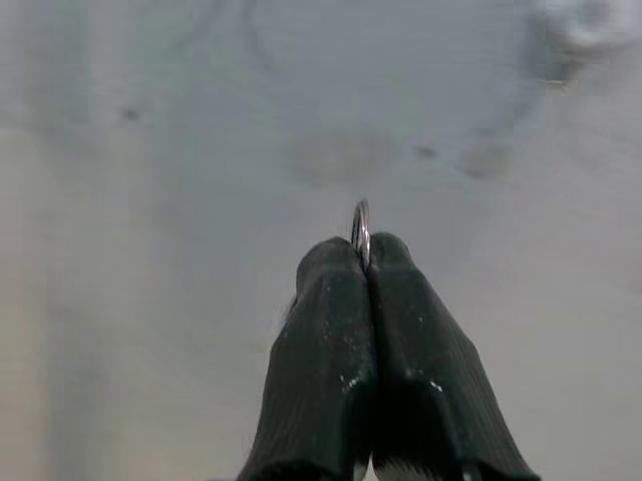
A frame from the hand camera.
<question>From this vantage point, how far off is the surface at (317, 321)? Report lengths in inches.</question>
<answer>around 2.5 inches</answer>
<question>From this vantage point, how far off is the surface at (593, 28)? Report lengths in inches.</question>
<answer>around 8.2 inches</answer>
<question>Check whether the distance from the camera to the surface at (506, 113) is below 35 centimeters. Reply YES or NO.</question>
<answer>YES</answer>
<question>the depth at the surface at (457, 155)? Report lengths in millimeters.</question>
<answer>around 250 millimeters</answer>
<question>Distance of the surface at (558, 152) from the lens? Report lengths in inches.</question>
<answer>around 9.2 inches</answer>
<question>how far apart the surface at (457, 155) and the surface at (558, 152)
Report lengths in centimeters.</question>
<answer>around 5.6 centimeters</answer>
